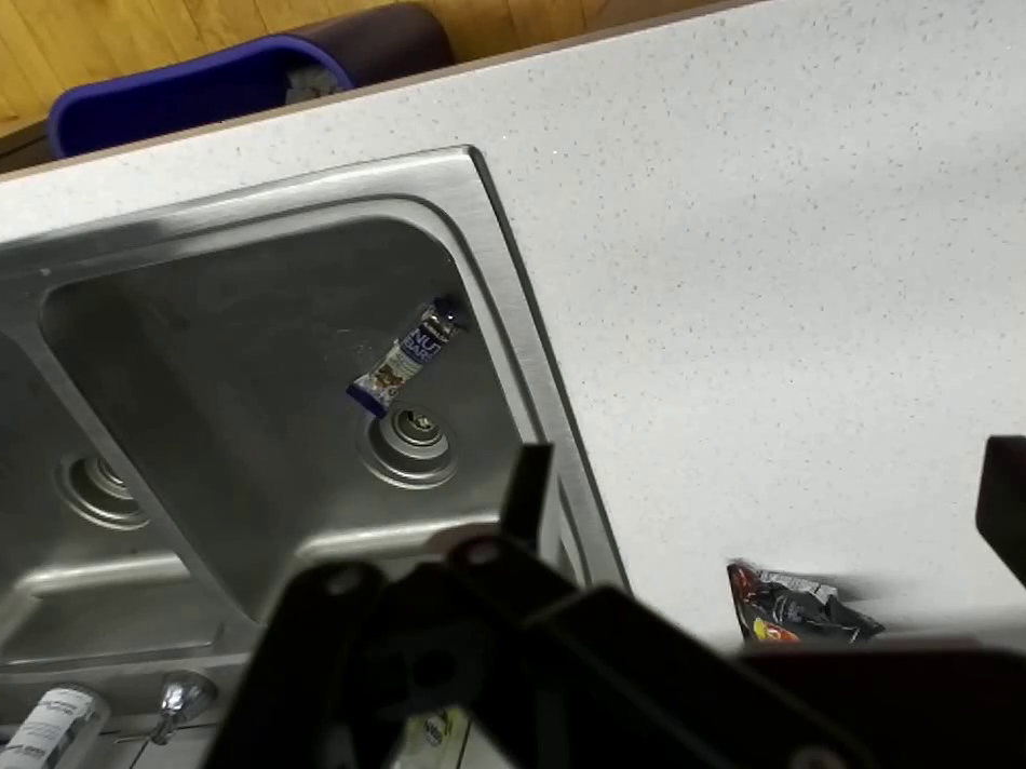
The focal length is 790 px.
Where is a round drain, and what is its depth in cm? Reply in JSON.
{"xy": [92, 487], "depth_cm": 91.1}
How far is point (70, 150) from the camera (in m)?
0.93
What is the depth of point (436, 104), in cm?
50.3
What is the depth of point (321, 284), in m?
0.73
